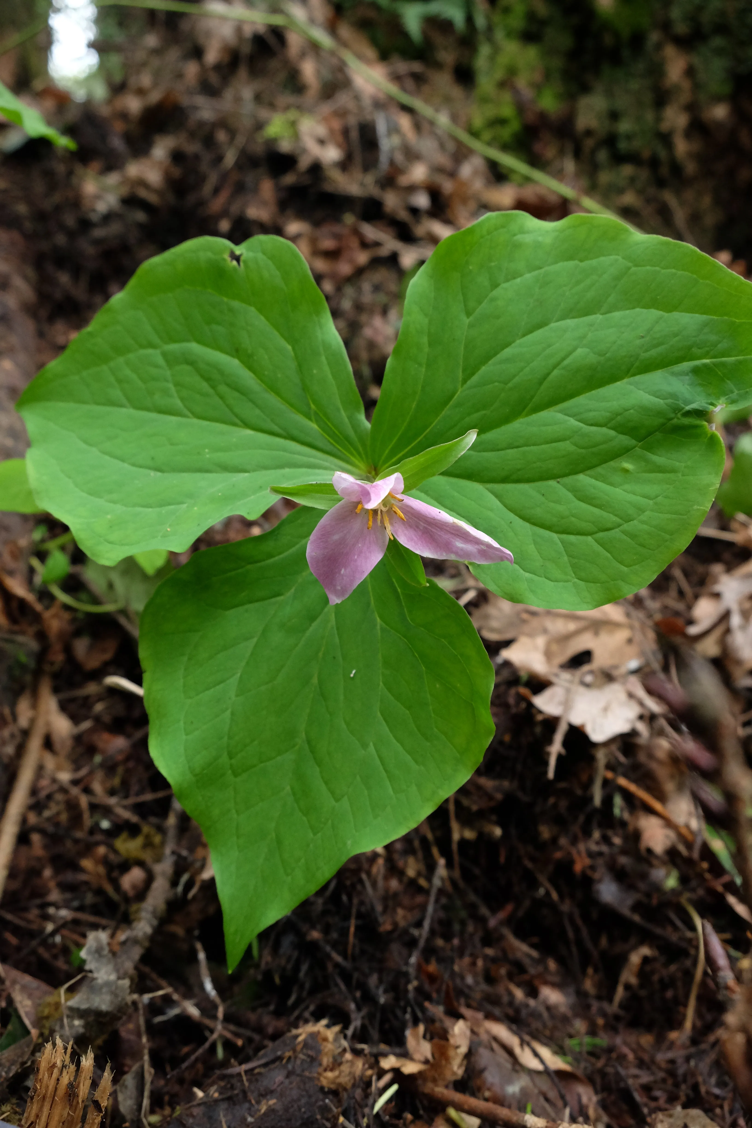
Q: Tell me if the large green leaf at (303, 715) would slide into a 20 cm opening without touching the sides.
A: Yes
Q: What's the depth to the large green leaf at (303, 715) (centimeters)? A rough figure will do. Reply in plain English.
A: From where the picture was taken, the large green leaf at (303, 715) is about 21 cm away.
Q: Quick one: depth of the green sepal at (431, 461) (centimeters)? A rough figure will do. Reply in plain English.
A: The distance from the camera to the green sepal at (431, 461) is 19 cm.
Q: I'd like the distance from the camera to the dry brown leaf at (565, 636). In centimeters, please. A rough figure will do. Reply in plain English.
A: Relative to the camera, the dry brown leaf at (565, 636) sits at a depth of 31 cm.
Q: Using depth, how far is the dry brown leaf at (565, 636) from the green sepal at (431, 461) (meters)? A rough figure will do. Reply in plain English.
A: The actual distance between the dry brown leaf at (565, 636) and the green sepal at (431, 461) is close to 0.15 m.
